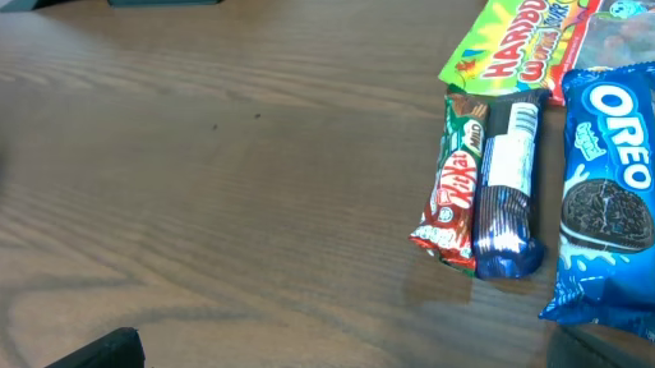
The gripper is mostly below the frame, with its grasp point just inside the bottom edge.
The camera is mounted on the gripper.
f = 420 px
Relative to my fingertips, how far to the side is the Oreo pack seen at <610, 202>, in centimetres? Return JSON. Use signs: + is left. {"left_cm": -13.0}
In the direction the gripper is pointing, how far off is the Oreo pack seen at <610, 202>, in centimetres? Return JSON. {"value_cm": 10.9}
